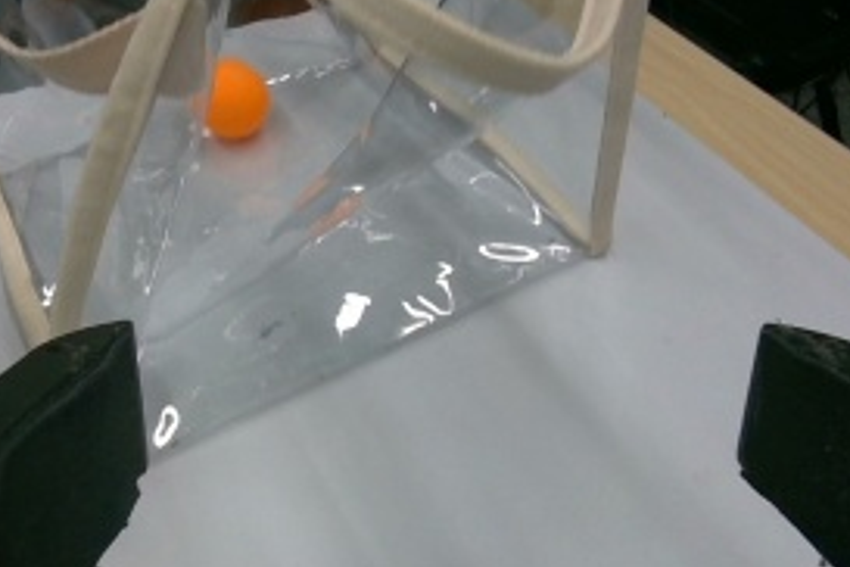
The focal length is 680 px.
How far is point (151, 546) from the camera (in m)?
0.243
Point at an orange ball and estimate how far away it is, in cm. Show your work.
Position in the image: (241, 98)
Edges: (233, 137), (247, 64)
Apparent size = √((247 − 233)² + (137 − 64)²) = 74 px
True size ≈ 4.3 cm
Depth = focal length × true size / apparent size = 680 × 4.3 / 74 = 39.5 cm
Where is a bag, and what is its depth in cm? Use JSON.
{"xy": [291, 244], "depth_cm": 32.9}
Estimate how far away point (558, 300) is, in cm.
31.0
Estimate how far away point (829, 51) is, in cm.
140.8
